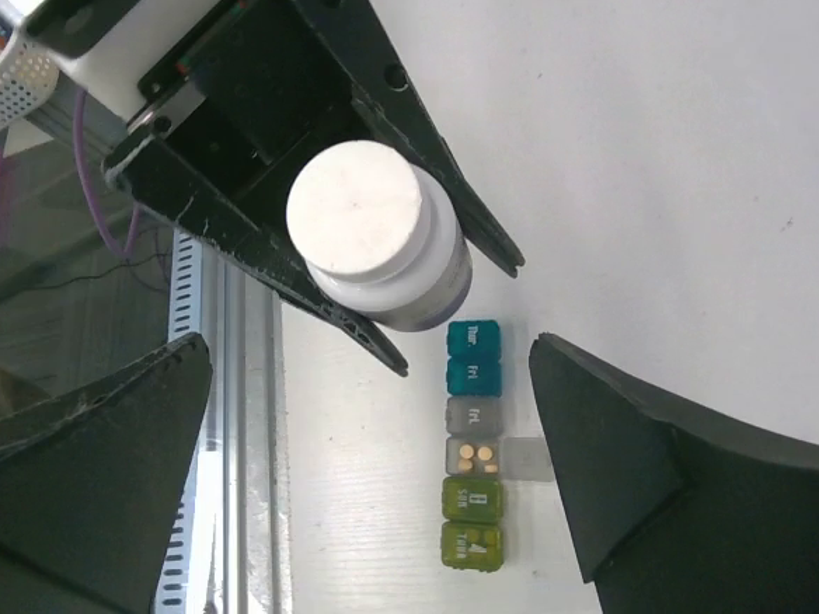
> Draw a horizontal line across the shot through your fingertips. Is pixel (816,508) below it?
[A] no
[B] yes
B
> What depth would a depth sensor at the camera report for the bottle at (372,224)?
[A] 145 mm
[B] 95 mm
A
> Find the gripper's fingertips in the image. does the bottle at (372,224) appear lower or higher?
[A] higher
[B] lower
A
